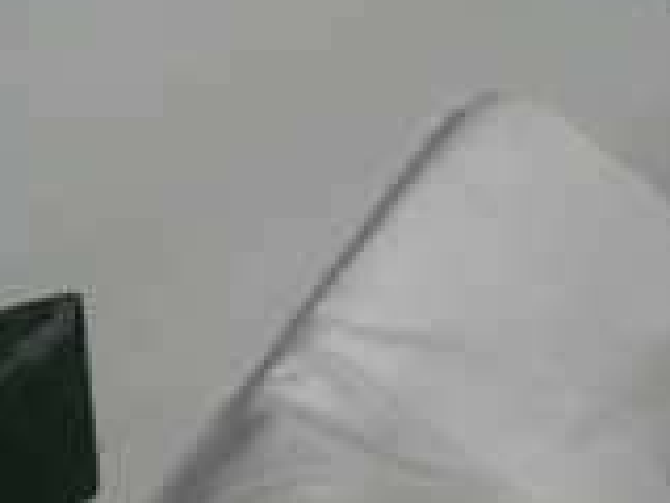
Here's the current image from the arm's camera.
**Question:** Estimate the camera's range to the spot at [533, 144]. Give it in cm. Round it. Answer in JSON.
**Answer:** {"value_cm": 28}

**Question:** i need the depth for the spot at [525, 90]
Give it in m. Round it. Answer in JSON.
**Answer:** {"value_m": 0.30}

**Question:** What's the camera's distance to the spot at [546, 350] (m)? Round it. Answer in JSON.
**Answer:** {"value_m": 0.22}

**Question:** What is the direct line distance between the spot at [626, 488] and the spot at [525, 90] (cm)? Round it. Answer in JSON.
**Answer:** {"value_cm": 15}

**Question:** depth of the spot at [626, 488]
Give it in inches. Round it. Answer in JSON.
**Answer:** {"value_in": 8}

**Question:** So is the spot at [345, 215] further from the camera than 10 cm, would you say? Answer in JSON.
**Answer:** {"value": true}

